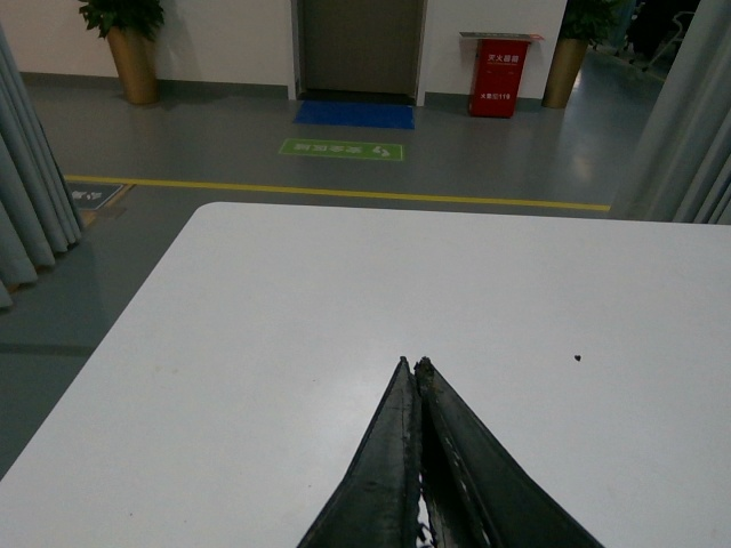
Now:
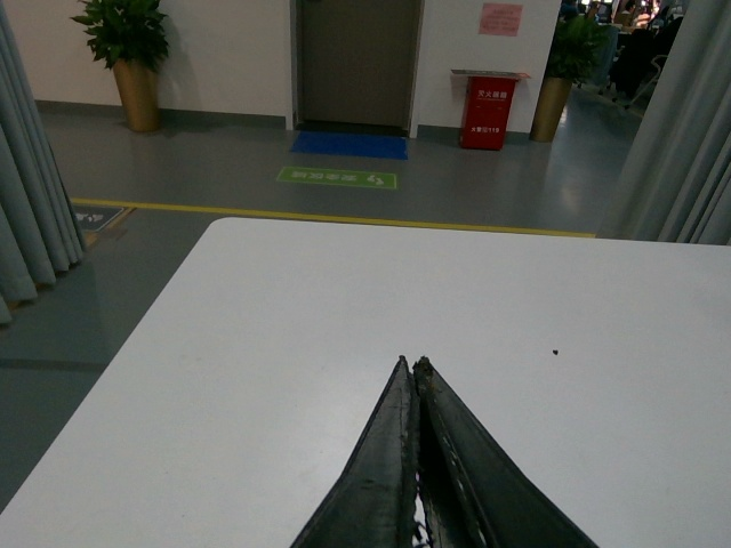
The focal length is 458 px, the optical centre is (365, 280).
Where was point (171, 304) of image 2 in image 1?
[152, 301]
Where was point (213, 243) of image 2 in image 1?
[199, 231]
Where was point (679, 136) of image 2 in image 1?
[704, 102]
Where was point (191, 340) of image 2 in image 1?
[170, 344]
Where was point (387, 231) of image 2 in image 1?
[387, 214]
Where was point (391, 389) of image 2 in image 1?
on the gripper
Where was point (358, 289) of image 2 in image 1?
[353, 282]
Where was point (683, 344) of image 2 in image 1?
[710, 342]
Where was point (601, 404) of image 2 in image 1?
[618, 415]
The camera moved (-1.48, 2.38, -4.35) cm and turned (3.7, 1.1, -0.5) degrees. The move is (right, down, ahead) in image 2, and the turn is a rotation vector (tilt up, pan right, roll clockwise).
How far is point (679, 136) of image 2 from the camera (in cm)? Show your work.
In image 1: (704, 102)
Lens distortion: small
Without the rotation = (704, 102) rotated by (-3.7, -1.1, 0.5) degrees = (685, 140)
Shift in x = 685 - 679 = 6 px, too small to triangulate
Estimated depth ≈ 119.0 cm
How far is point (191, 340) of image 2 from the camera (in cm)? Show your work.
In image 1: (170, 344)
Lens distortion: small
Without the rotation = (170, 344) rotated by (-3.7, -1.1, 0.5) degrees = (157, 373)
Shift in x = 157 - 191 = -34 px
Pixels from centre = 157 - 365 = -208 px
Depth = (focal length · move right - pixels from centre · move ahead) / shift = (458 · (-1.48) - (-208) · (-4.35)) / (-34) = (-677.84 - 904.8) / (-34) = -1582.64 / (-34) = 46.5 cm
